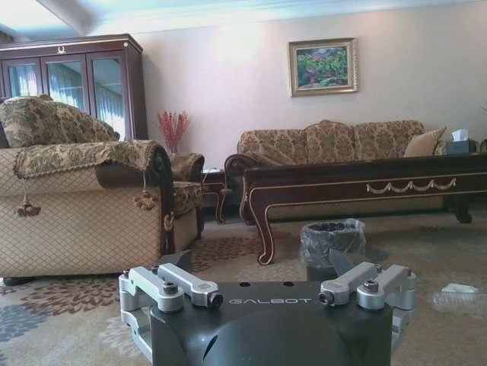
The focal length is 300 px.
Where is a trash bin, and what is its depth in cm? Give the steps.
Pixel: (342, 235)
Edges: (301, 253), (364, 246)
Size in pixels = sqrt((364 - 301)^2 + (253 - 246)^2) = 63 px
Real size ≈ 21.9 cm
Distance = focal length * real size / size in pixels = 300 * 21.9 / 63 = 104.3 cm
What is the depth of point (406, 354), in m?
0.746
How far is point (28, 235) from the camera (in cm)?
139.6
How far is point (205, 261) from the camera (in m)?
1.671
